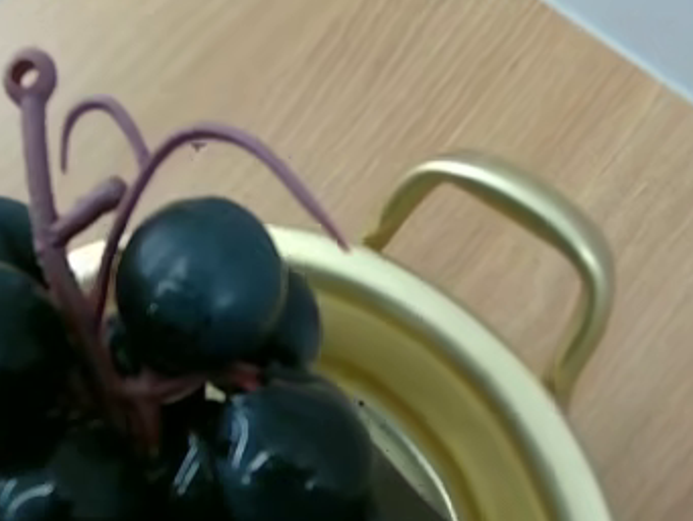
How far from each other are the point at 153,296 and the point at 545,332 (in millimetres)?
170

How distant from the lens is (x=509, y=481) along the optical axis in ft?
0.536

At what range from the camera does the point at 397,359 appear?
0.174m

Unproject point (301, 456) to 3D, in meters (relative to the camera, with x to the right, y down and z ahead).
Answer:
(-0.005, 0.023, 0.092)

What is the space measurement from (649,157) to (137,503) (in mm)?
214

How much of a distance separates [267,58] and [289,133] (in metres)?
0.030

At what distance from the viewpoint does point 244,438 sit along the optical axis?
9.2 cm

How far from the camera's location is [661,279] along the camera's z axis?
0.246 metres

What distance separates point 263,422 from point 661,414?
175mm

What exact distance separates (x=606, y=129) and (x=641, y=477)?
10.9cm

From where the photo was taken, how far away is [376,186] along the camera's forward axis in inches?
10.11

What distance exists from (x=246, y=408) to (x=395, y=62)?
0.198m

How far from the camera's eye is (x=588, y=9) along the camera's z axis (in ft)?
0.893

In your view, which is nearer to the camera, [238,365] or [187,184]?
[238,365]

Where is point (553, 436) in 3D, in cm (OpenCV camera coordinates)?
(4.1, 3.5, 16.0)

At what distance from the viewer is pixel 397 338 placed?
172 mm

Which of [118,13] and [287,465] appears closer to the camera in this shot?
[287,465]

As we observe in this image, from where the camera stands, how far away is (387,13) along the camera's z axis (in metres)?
0.276

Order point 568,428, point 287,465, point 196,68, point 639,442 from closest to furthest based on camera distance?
point 287,465
point 568,428
point 639,442
point 196,68

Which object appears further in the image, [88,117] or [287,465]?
[88,117]

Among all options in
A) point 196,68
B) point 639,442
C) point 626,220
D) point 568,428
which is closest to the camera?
point 568,428

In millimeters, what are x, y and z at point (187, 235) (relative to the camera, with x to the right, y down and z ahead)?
(-20, -3, 96)

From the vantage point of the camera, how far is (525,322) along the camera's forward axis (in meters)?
0.243
